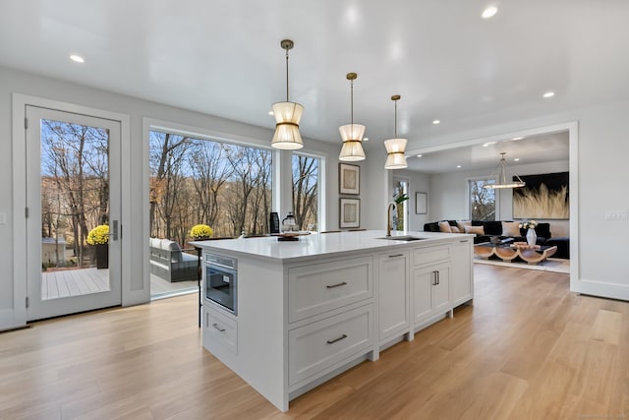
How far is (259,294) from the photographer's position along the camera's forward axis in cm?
175

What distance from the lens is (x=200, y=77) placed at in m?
3.02

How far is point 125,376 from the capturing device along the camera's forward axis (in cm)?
198

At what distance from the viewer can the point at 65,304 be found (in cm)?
313

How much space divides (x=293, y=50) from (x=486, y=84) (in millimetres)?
2157

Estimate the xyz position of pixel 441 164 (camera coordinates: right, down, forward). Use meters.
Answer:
(3.69, -1.31, 8.54)

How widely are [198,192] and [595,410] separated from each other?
180 inches

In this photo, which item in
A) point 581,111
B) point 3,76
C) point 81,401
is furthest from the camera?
point 581,111

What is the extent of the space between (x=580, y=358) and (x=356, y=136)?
8.30 ft

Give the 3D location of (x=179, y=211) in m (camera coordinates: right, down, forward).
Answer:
(-1.99, 0.03, 4.34)

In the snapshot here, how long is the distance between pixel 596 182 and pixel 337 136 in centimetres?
374

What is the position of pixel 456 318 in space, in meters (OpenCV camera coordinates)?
(1.47, 1.12, 3.04)

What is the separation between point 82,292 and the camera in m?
3.24

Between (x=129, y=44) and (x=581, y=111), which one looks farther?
(x=581, y=111)

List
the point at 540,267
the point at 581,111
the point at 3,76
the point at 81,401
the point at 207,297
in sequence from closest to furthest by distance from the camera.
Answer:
the point at 81,401 < the point at 207,297 < the point at 3,76 < the point at 581,111 < the point at 540,267

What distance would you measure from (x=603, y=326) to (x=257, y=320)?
3.32 metres

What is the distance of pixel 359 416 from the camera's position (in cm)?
158

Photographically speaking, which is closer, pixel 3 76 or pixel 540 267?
pixel 3 76

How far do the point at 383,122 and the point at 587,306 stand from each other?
345 cm

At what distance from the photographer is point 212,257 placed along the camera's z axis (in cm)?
224

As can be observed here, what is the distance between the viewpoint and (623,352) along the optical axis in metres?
2.27

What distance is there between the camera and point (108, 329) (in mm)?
2785
